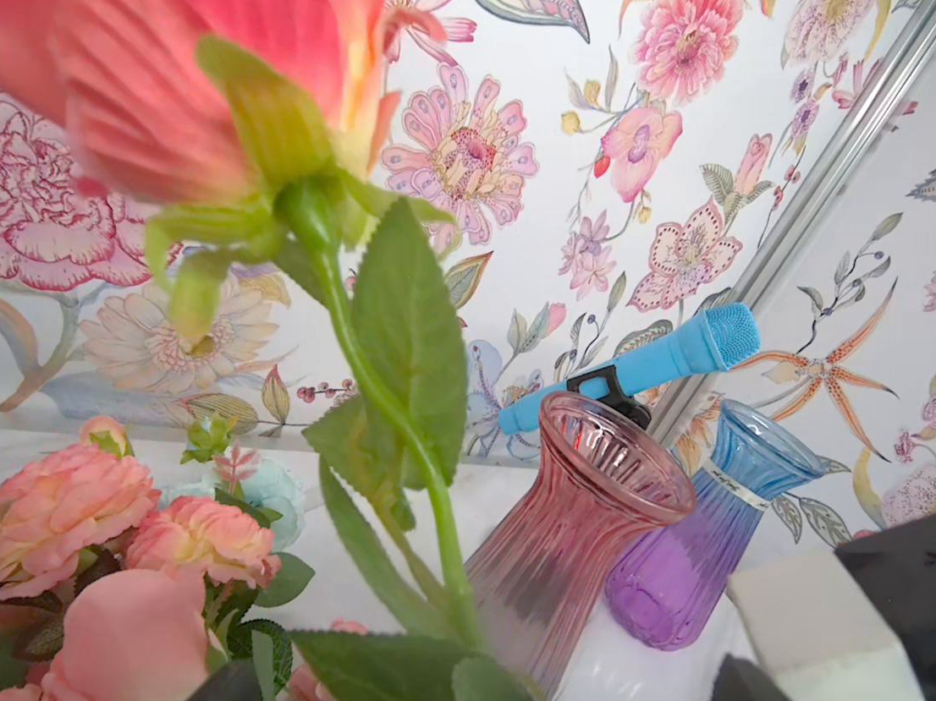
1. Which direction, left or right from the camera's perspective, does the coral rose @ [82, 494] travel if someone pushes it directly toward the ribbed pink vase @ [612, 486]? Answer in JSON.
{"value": "right"}
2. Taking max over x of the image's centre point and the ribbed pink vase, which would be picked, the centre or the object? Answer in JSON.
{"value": "the object"}
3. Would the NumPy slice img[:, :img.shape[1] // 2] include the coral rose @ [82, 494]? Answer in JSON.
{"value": "yes"}
